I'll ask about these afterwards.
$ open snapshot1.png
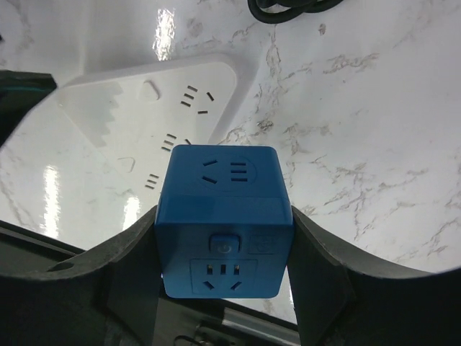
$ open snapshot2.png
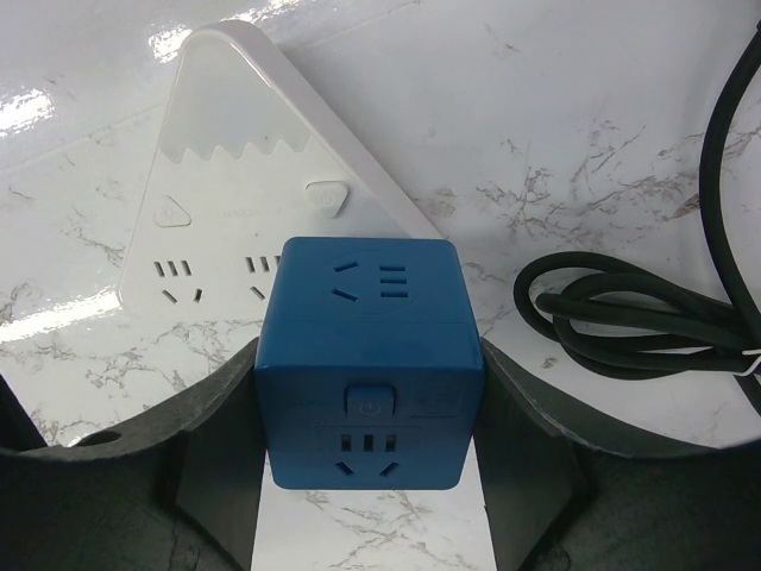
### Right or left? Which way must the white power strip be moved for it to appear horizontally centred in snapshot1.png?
right

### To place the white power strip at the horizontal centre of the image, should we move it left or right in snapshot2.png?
right

